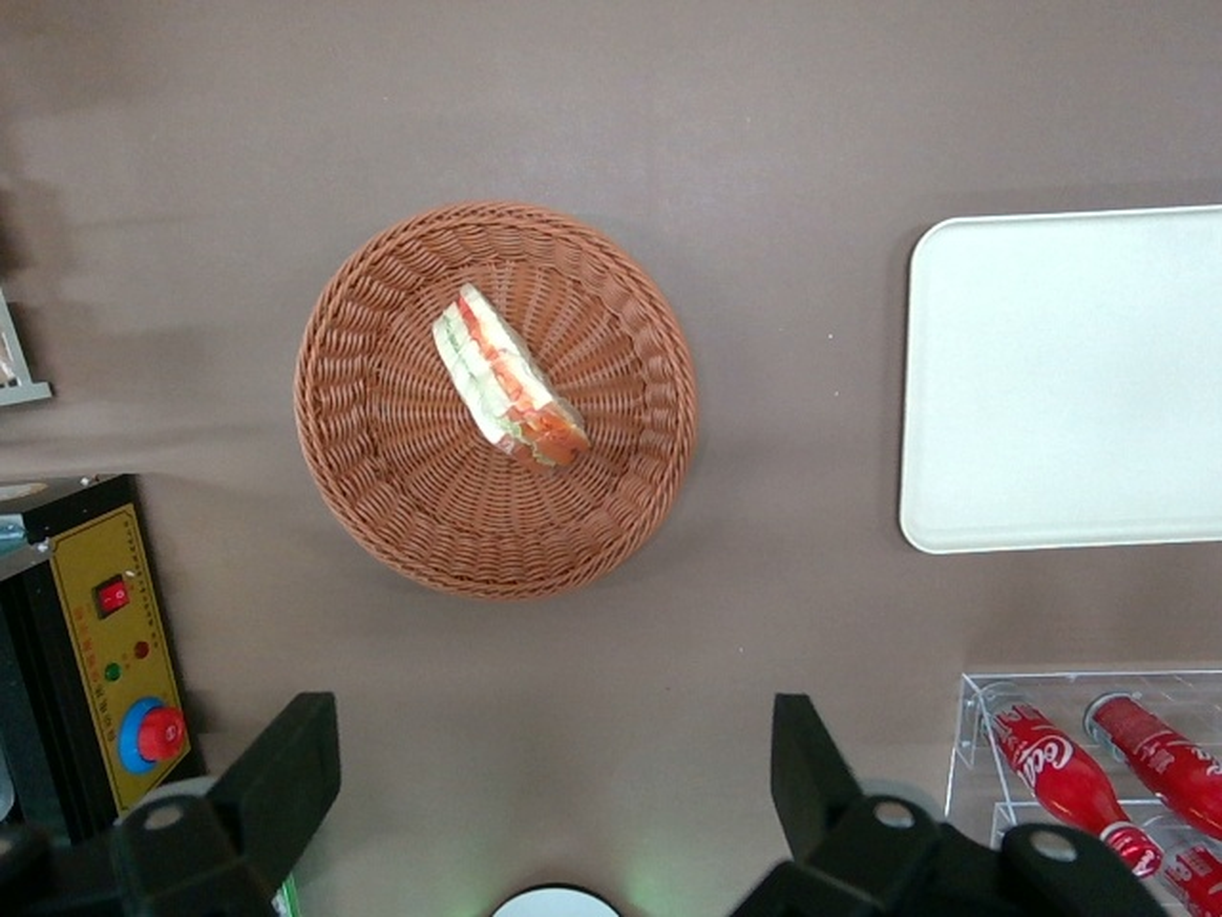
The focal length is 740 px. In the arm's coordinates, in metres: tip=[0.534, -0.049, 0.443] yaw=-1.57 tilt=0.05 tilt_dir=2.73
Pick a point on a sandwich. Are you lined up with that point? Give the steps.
Sandwich: pixel (505, 373)
Spot straight below the gripper: (607, 421)
Gap right in the picture ≈ -0.064 m
Gap up in the picture ≈ 0.045 m
Picture right, in the arm's axes = (cos(yaw), sin(yaw)) = (cos(-1.57), sin(-1.57)) = (0.001, -1.000)
Picture up, in the arm's axes = (-sin(yaw), cos(yaw)) = (1.000, 0.001)
Move = gap right × picture right + gap up × picture up = -0.064 × (0.001, -1.000) + 0.045 × (1.000, 0.001) = (0.045, 0.064) m
Goal = tip + move = (0.534, -0.049) + (0.045, 0.064) = (0.579, 0.015) m
Length of the move = √(0.045² + 0.064²) = 0.078 m
Lined up (within 0.02 m)? 0.078 ≥ 0.02, so no
